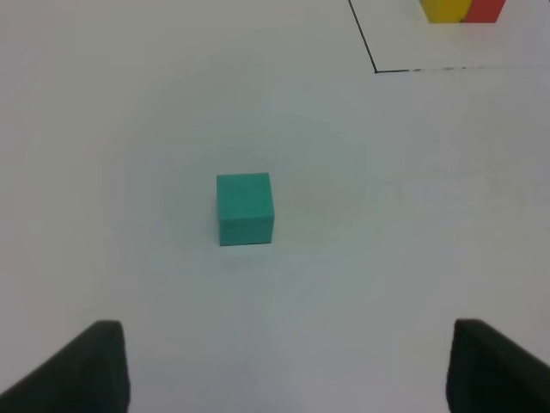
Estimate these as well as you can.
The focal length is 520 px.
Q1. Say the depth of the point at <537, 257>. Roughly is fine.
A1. roughly 16 inches

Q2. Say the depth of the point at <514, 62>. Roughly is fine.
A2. roughly 21 inches

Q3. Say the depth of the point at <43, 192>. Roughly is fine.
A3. roughly 16 inches

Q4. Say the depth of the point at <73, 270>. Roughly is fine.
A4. roughly 15 inches

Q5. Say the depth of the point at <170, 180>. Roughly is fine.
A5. roughly 17 inches

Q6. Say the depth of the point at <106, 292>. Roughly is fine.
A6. roughly 14 inches

